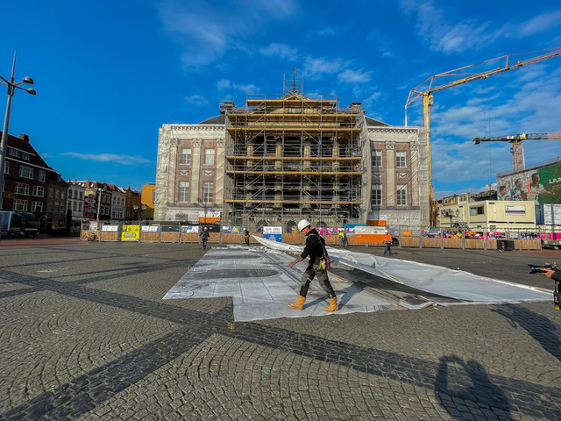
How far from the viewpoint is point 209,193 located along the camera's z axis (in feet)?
114

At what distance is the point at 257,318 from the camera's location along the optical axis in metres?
4.43

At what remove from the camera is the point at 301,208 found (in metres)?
30.8

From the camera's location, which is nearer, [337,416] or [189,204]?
[337,416]

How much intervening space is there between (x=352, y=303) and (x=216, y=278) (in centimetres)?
409

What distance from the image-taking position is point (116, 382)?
2.58 meters

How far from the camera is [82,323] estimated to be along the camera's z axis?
4.10m

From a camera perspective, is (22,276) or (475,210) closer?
(22,276)

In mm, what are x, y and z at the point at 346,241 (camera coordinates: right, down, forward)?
(6135, 2884, 24516)

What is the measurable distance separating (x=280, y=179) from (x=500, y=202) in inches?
1445

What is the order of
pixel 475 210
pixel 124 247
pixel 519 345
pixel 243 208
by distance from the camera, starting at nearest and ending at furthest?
pixel 519 345
pixel 124 247
pixel 243 208
pixel 475 210

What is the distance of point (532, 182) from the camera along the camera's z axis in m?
53.8

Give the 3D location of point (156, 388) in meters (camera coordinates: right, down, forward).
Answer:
(-1.18, 1.68, 2.51)

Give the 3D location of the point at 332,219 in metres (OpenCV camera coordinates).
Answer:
(5.99, 1.06, 30.39)

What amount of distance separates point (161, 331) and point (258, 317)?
1487 millimetres

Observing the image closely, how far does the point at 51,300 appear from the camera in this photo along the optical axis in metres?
5.25

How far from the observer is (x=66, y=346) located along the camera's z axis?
3.31 m

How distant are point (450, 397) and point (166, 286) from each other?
20.3 feet

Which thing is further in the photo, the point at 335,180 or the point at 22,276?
the point at 335,180

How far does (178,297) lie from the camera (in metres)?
5.64

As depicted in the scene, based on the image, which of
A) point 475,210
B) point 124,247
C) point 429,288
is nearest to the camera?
point 429,288

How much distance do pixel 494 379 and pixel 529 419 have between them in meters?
0.64

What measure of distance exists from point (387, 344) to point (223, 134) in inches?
1400
